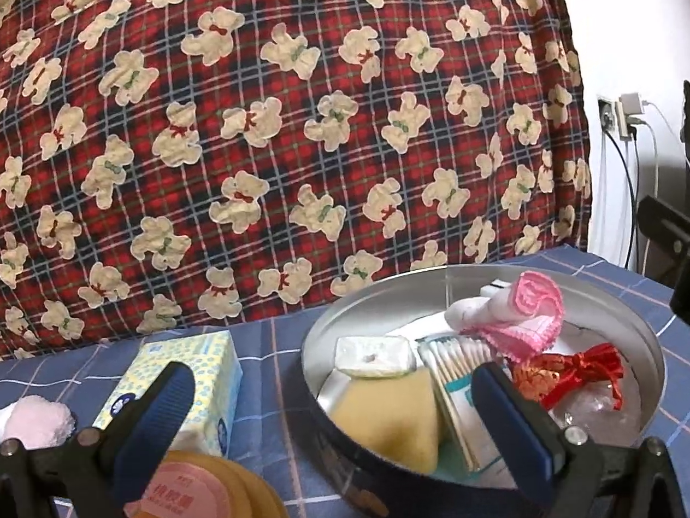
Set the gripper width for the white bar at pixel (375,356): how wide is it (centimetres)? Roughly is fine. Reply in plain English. The white bar at pixel (375,356) measures 3 centimetres across.
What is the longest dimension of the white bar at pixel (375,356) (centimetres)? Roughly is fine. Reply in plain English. Along its longest axis, the white bar at pixel (375,356) measures 6 centimetres.
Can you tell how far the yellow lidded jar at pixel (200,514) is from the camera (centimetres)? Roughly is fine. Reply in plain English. In this image, the depth of the yellow lidded jar at pixel (200,514) is roughly 11 centimetres.
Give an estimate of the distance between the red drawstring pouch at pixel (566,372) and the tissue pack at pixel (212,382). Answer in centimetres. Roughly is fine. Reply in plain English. The red drawstring pouch at pixel (566,372) and the tissue pack at pixel (212,382) sit about 25 centimetres from each other.
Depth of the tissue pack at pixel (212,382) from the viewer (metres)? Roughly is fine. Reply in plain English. The estimated depth of the tissue pack at pixel (212,382) from the camera is 0.22 metres.
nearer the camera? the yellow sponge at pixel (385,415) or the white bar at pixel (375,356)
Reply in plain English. Between the yellow sponge at pixel (385,415) and the white bar at pixel (375,356), the one closer to the camera is the yellow sponge.
